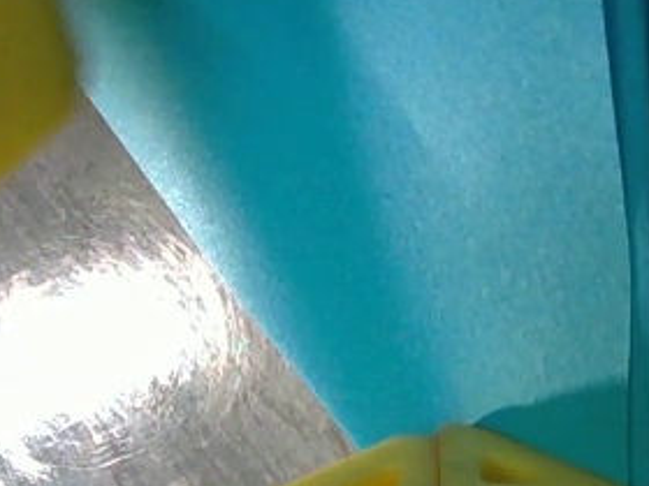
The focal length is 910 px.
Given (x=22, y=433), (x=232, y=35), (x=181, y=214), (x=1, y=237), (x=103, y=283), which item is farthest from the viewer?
(x=22, y=433)

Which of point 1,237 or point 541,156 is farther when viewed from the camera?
point 1,237

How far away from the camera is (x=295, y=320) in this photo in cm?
10.5

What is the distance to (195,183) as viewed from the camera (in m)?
0.110

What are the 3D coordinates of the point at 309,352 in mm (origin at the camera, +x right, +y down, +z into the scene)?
(-1, 12, 106)

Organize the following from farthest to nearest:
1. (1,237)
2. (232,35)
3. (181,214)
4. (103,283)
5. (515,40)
(1,237) → (103,283) → (181,214) → (232,35) → (515,40)

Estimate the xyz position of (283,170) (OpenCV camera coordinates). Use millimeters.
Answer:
(-4, -8, 95)

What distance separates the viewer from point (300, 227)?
0.097m

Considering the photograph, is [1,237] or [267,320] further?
[1,237]

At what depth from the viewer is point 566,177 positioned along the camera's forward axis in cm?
6.9

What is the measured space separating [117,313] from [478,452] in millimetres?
81

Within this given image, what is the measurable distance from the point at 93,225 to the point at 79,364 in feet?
0.119

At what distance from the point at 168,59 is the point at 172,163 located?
0.56 inches

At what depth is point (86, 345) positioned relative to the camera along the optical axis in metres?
0.166

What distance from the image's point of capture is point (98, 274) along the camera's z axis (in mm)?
151

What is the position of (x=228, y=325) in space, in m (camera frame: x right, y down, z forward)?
(-0.012, 0.011, 0.125)

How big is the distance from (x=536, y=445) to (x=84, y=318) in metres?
0.099

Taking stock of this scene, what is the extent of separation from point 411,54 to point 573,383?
3.1cm

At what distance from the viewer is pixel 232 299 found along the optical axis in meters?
0.121

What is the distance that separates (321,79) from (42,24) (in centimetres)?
2.5

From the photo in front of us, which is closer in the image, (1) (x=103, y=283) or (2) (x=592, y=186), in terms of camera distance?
(2) (x=592, y=186)

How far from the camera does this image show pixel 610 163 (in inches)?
2.59

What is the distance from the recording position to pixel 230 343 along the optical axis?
126mm
